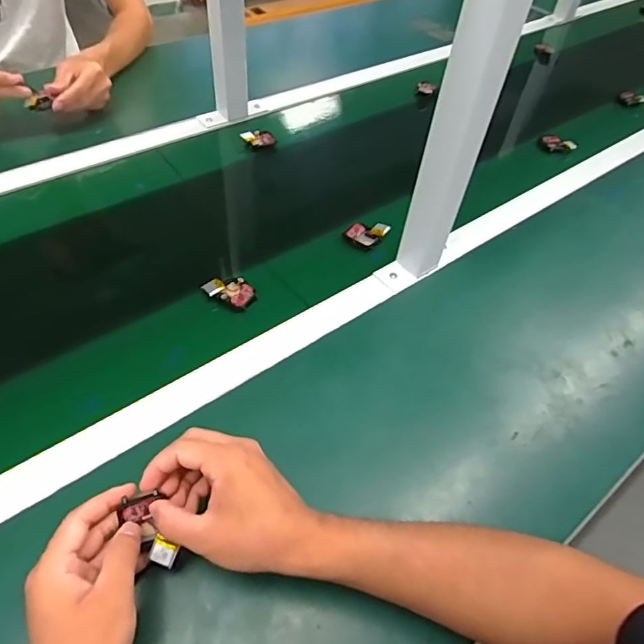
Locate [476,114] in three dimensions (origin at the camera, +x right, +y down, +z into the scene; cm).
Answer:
(14.3, -19.2, 45.6)

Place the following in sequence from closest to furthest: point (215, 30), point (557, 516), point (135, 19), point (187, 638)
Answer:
point (187, 638), point (557, 516), point (215, 30), point (135, 19)

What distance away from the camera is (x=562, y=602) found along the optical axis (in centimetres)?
33.0

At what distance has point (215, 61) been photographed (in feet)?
2.448

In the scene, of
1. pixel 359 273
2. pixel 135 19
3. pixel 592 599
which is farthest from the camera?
pixel 135 19

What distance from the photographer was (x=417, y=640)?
36.6 cm

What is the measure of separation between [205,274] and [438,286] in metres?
0.713

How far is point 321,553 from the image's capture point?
337 millimetres

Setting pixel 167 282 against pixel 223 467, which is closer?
pixel 223 467

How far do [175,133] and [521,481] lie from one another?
680 millimetres

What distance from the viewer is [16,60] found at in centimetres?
88.8

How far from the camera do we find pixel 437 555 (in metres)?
0.350

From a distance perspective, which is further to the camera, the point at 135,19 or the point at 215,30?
the point at 135,19

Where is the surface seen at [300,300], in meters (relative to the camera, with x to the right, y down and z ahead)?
(-0.026, -0.026, 0.581)

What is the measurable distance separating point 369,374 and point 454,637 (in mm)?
237

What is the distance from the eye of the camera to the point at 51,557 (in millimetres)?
319

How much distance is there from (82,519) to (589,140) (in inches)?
41.86

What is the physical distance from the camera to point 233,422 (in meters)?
0.482

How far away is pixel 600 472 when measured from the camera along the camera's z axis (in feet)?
1.540

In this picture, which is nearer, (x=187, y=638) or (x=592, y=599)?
(x=592, y=599)

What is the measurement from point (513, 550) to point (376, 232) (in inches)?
15.97

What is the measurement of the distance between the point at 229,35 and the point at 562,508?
0.724 metres

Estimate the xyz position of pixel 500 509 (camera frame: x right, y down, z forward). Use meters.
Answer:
(0.161, 0.169, 0.448)
